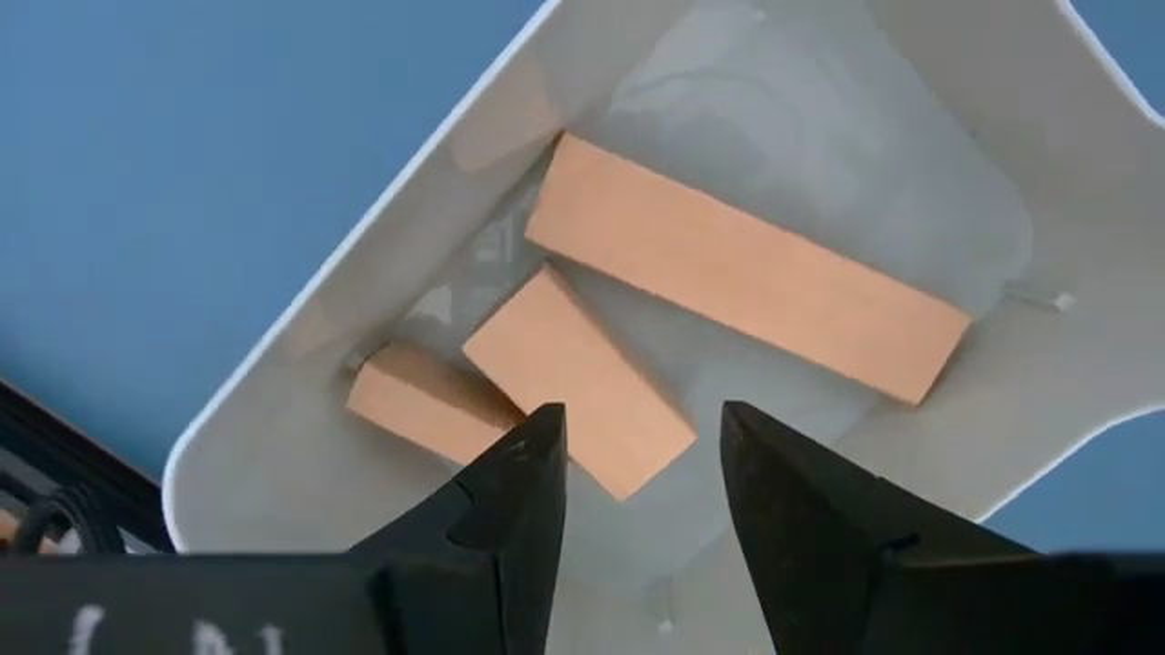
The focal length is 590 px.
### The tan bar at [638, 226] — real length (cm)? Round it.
12 centimeters

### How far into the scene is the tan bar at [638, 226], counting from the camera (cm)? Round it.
15 centimeters

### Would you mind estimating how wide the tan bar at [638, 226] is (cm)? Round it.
3 centimeters

